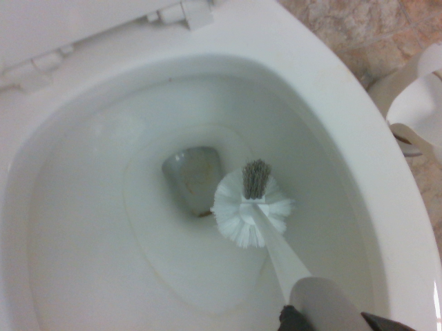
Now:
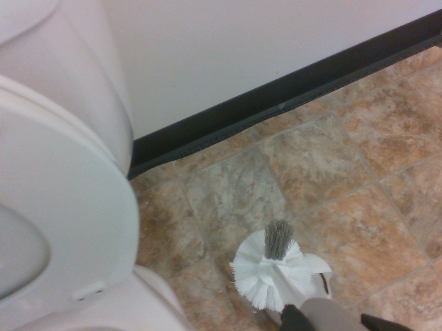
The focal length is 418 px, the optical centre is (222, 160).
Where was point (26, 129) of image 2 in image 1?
out of view
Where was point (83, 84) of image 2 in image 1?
out of view
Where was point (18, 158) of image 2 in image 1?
out of view
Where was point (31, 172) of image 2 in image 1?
out of view
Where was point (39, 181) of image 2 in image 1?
out of view
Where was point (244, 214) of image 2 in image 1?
[342, 19]
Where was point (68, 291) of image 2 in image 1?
out of view
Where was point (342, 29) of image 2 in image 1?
out of view
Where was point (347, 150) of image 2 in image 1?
out of view
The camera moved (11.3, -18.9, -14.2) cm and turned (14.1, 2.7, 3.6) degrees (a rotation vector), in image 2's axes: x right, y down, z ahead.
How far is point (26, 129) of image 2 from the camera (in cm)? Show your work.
In image 1: out of view, so can't triangulate
Depth by eye ≈ 25.1 cm
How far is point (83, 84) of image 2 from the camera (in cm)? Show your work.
In image 1: out of view, so can't triangulate
Depth by eye ≈ 37.1 cm
